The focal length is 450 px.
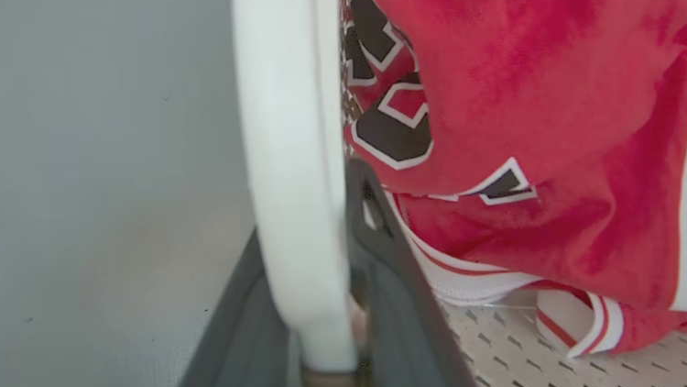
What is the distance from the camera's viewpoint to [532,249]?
0.161m

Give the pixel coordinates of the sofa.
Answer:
(286,109)

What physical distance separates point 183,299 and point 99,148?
13.8cm

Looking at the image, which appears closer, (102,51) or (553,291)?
(553,291)

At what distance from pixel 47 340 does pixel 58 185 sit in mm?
121

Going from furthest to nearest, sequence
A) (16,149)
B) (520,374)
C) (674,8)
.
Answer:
(16,149) > (520,374) > (674,8)

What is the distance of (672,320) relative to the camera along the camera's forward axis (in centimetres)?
17.4

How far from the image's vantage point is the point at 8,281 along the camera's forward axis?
335 mm

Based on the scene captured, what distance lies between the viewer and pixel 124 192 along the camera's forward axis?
344mm

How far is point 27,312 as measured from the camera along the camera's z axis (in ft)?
1.106

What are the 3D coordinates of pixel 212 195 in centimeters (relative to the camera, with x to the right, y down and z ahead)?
(-10.4, 0.1, 34.8)

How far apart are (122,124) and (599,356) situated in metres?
0.342

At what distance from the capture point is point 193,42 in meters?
0.349

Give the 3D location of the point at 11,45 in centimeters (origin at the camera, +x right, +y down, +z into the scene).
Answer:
(-27.5, -12.1, 33.4)

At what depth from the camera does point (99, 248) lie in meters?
0.342

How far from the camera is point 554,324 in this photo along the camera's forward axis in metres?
0.180

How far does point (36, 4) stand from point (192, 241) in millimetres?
239

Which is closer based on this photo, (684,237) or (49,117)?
(684,237)
